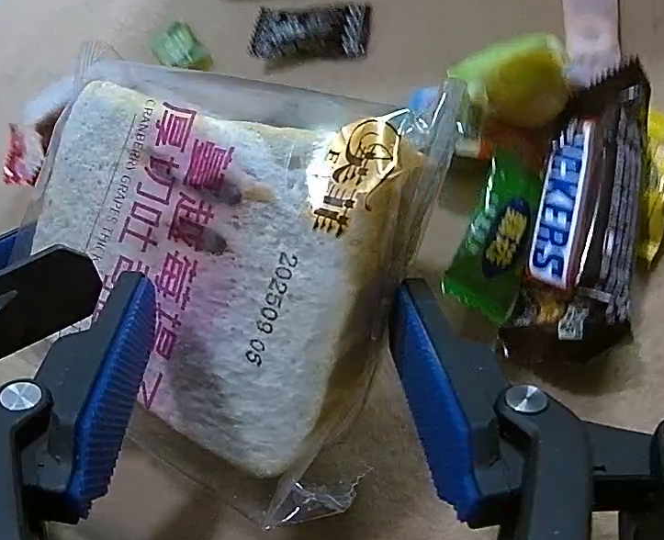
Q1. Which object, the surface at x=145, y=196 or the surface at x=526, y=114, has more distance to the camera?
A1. the surface at x=526, y=114

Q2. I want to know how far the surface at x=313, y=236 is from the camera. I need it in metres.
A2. 0.107 m

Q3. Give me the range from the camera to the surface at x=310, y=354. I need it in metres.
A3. 0.109 m

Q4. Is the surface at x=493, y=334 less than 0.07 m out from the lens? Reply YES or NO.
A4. NO

